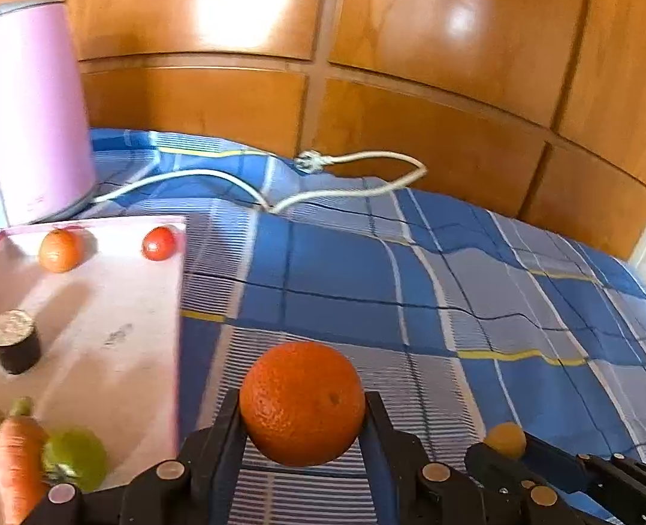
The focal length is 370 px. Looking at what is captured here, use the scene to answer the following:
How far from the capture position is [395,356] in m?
0.260

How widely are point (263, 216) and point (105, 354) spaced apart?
0.200m

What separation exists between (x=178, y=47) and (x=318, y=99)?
20.8 centimetres

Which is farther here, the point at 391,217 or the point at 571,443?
the point at 391,217

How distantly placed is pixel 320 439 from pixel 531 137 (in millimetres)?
599

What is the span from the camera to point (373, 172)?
20.93 inches

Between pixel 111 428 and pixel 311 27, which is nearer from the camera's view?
pixel 111 428

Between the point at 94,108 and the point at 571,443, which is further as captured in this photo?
the point at 94,108

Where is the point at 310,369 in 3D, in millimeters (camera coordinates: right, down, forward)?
(-3, 29, 99)

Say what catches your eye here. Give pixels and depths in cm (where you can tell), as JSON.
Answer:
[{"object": "pink kettle", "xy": [23, 114], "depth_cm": 23.6}, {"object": "pink tray", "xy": [179, 330]}, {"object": "carrot", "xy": [18, 471], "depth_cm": 9.9}, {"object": "plug", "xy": [310, 161], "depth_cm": 50.3}, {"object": "wooden panel wall", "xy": [365, 36], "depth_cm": 42.7}, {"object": "small red fruit", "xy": [158, 243], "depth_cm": 27.6}]

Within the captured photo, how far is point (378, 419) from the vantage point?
0.098 meters

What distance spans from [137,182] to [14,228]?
0.162 meters

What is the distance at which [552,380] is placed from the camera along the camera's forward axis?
266 mm

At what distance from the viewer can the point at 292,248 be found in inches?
13.27

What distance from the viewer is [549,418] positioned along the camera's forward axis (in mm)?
228

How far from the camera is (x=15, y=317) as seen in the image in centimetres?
17.1

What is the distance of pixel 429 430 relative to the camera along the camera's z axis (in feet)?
0.676

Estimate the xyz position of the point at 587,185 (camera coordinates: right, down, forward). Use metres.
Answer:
(0.497, -0.159, 0.551)
